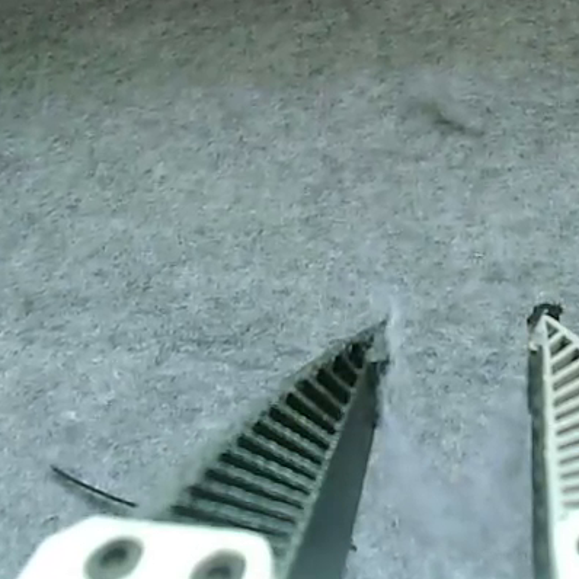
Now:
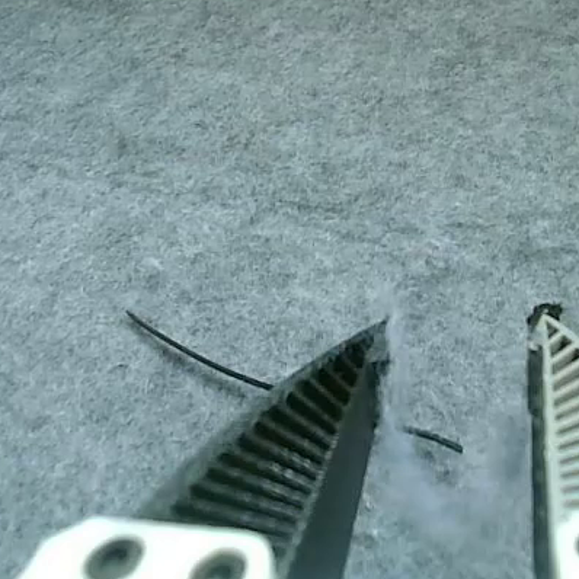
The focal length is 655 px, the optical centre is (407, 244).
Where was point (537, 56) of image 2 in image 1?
[390, 175]
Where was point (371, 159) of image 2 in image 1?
[257, 289]
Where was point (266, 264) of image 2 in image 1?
[174, 401]
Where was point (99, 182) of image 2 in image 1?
[11, 342]
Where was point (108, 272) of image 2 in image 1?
[29, 430]
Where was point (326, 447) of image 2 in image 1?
on the gripper
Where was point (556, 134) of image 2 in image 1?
[411, 247]
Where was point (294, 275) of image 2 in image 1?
[200, 409]
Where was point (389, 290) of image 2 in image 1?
hidden
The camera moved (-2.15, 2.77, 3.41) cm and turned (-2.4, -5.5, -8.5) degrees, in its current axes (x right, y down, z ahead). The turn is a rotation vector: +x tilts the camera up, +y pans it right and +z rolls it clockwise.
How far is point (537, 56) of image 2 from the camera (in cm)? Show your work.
In image 1: (390, 175)
Lens distortion: small
Without the rotation = (390, 175) rotated by (2.4, 5.5, 8.5) degrees = (465, 150)
Disparity in y = 150 − 56 = 94 px
Pixels from centre = 150 − 244 = -94 px
Depth = (focal length × move down − pixels from centre × move ahead) ÷ disparity = (655 × 2.77 − (-94) × 3.41) ÷ 94 = (1814.35 − (-320.54)) ÷ 94 = 2134.89 ÷ 94 = 22.7 cm
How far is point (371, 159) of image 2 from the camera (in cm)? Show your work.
In image 1: (257, 289)
Lens distortion: small
Without the rotation = (257, 289) rotated by (2.4, 5.5, 8.5) degrees = (319, 243)
Disparity in y = 243 − 159 = 84 px
Pixels from centre = 243 − 244 = -1 px
Depth = (focal length × move down − pixels from centre × move ahead) ÷ disparity = (655 × 2.77 − (-1) × 3.41) ÷ 84 = (1814.35 − (-3.41)) ÷ 84 = 1817.76 ÷ 84 = 21.6 cm
